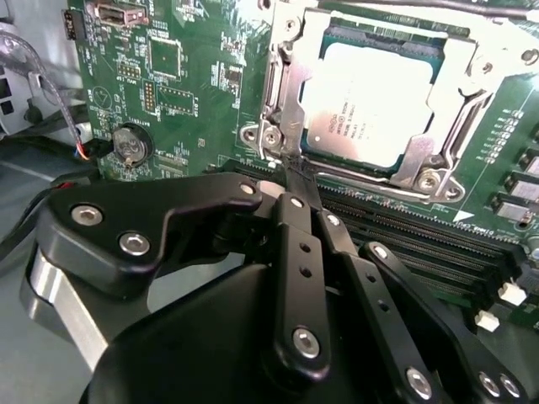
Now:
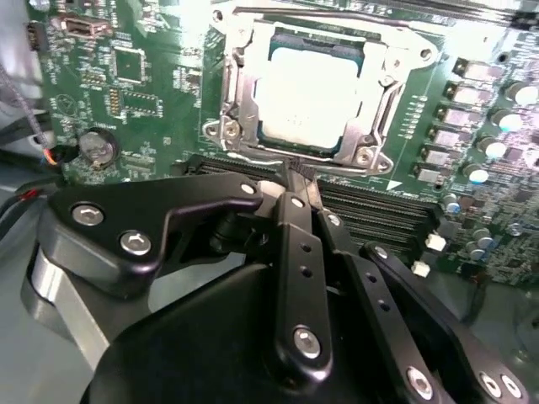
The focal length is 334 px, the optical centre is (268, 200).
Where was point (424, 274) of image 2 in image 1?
[491, 328]
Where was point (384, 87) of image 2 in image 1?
[465, 98]
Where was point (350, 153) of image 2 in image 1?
[412, 175]
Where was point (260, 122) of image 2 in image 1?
[305, 130]
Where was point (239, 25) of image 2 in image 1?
[288, 15]
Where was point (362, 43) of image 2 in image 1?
[443, 40]
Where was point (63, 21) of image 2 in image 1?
[96, 8]
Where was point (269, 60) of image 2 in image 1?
[320, 57]
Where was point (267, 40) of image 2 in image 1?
[320, 34]
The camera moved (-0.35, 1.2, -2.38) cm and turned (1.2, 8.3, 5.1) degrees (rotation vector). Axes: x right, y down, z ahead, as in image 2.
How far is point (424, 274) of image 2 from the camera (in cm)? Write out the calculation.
In image 1: (491, 328)
Lens distortion: small
Without the rotation = (491, 328) rotated by (-1.2, -8.3, -5.1) degrees = (438, 308)
Parallax in y = 308 - 274 = 34 px
Pixels from centre = 308 - 200 = 108 px
Depth = (focal length * move down - pixels from centre * move ahead) / parallax = (334 * 1.2 - 108 * (-2.38)) / 34 = (400.8 - (-257.04)) / 34 = 657.84 / 34 = 19.3 cm
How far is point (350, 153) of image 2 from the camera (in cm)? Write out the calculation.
In image 1: (412, 175)
Lens distortion: small
Without the rotation = (412, 175) rotated by (-1.2, -8.3, -5.1) degrees = (355, 173)
Parallax in y = 173 - 153 = 20 px
Pixels from centre = 173 - 200 = -27 px
Depth = (focal length * move down - pixels from centre * move ahead) / parallax = (334 * 1.2 - (-27) * (-2.38)) / 20 = (400.8 - 64.26) / 20 = 336.54 / 20 = 16.8 cm
